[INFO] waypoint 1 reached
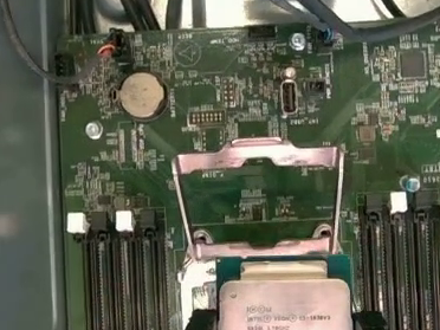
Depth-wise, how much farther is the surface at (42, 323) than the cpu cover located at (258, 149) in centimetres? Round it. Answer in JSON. {"answer_cm": 4}
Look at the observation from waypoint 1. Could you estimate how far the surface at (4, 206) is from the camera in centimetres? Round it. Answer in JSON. {"answer_cm": 18}
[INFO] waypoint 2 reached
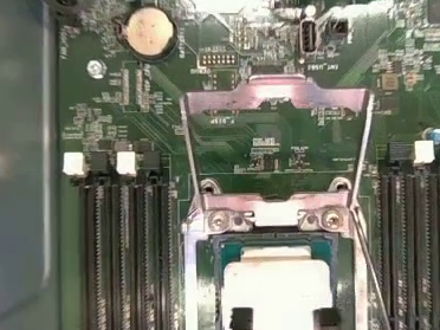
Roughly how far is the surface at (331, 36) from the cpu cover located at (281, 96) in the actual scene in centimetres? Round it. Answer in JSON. {"answer_cm": 3}
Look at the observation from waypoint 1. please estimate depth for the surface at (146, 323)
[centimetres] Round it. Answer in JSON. {"answer_cm": 22}
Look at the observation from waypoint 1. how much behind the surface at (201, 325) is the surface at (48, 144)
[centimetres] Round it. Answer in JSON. {"answer_cm": 7}
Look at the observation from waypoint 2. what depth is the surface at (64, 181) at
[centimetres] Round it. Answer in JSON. {"answer_cm": 20}
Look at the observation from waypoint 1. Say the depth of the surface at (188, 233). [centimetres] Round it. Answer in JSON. {"answer_cm": 19}
